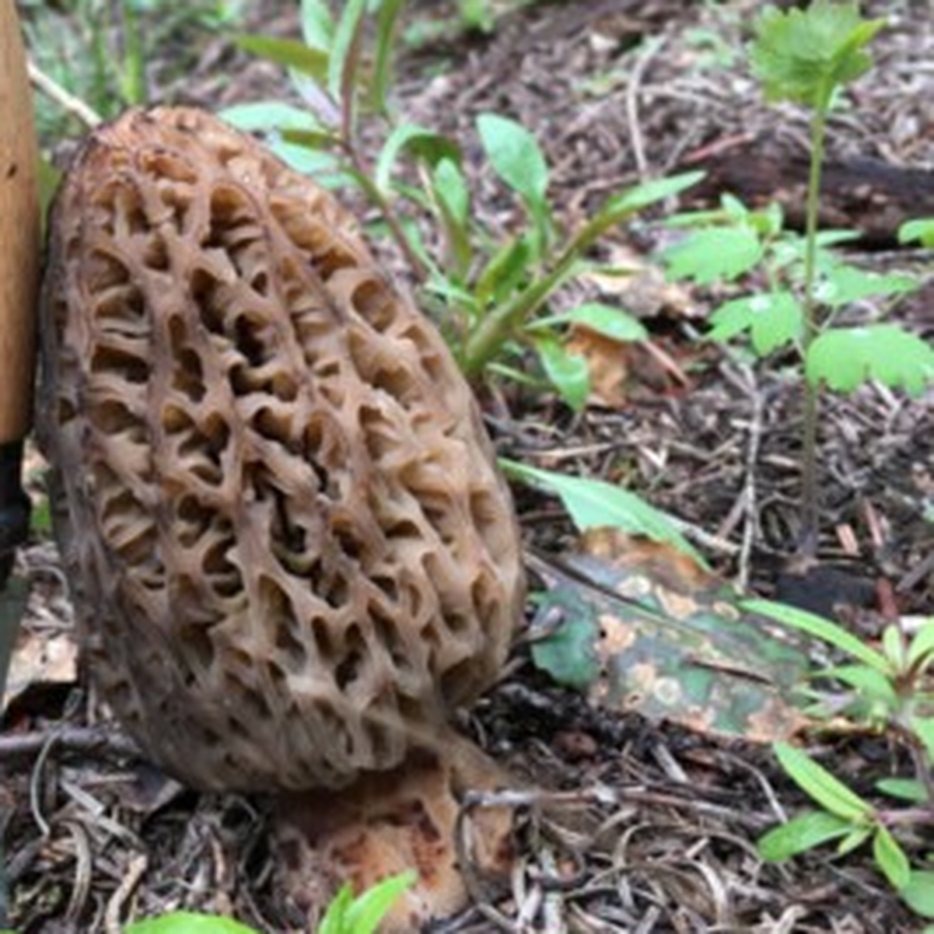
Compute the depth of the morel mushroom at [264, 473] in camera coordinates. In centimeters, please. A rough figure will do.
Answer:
The morel mushroom at [264, 473] is at a depth of 32 centimeters.
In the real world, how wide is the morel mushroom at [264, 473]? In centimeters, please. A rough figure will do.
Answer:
Measured across, the morel mushroom at [264, 473] comes to 6 centimeters.
